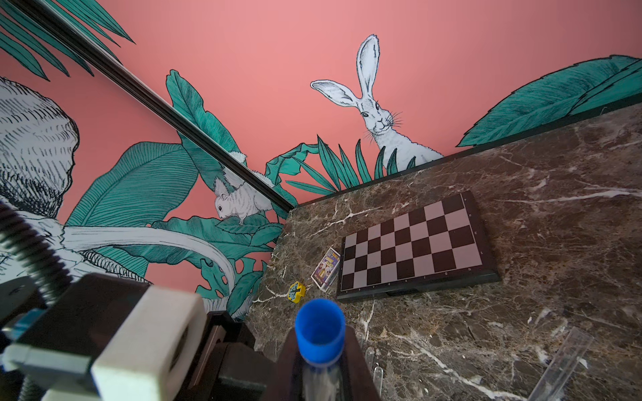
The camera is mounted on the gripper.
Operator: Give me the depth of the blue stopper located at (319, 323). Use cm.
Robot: 7.6cm.
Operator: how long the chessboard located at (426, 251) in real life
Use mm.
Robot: 272mm.
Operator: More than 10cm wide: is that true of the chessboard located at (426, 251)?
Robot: Yes.
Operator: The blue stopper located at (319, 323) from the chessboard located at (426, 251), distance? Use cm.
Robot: 36.0cm.
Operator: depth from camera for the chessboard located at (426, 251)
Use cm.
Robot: 38.3cm.
